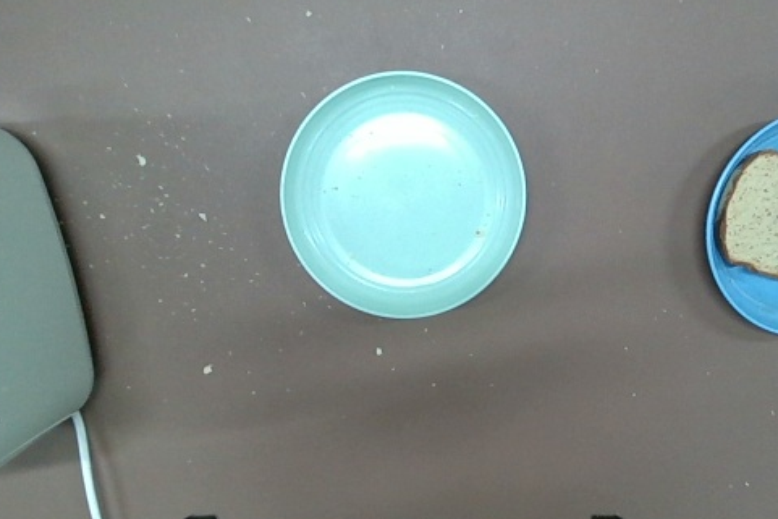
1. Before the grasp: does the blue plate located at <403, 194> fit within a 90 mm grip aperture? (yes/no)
no
